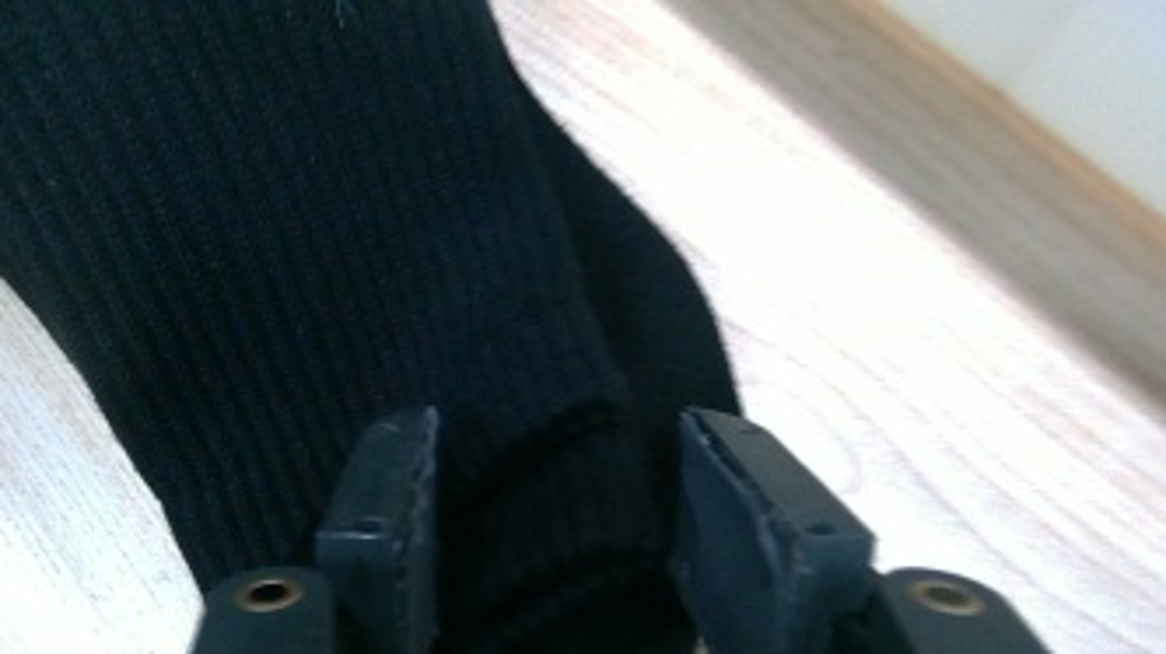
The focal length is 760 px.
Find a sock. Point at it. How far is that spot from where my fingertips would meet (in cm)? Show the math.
Where the fingertips would meet: pixel (552, 463), depth ≈ 11.2 cm
Sock: pixel (306, 236), depth ≈ 9.6 cm
Ahead = object depth − fingertip depth = 9.6 − 11.2 = -1.6 cm
Right of the fingertips ≈ -3.2 cm
Down from the fingertips ≈ -3.0 cm
Total distance = √(ahead² + right² + down²) = √((-1.6)² + (-3.2)² + (-3.0)²) = 4.7 cm
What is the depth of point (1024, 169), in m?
0.129
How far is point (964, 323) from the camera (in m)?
0.125
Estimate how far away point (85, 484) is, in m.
0.139
